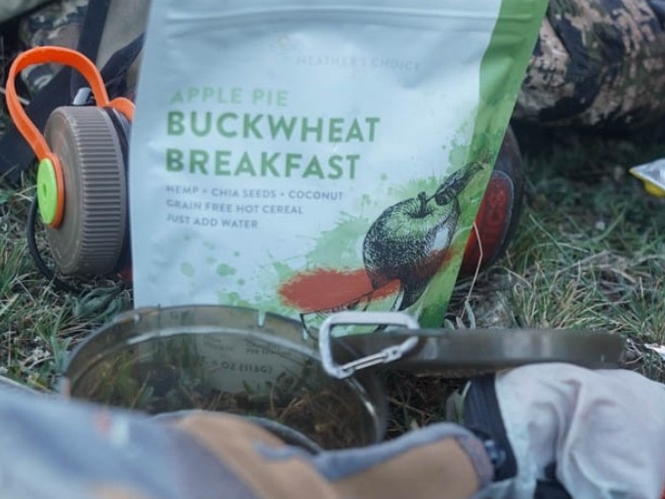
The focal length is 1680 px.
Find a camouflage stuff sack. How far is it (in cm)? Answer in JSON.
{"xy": [587, 23], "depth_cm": 96.4}
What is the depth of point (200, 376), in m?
0.735
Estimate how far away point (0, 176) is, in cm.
90.9
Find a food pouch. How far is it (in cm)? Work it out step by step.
Position in the image: (317, 141)
Edge pixels: (133, 217), (531, 53)
Size in the image = √((531 − 133)² + (217 − 53)²) = 430 px
Real size ≈ 19.6 cm
Depth = focal length × real size ÷ size in the image = 1680 × 19.6 ÷ 430 = 76.6 cm
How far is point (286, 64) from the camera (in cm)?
75.5
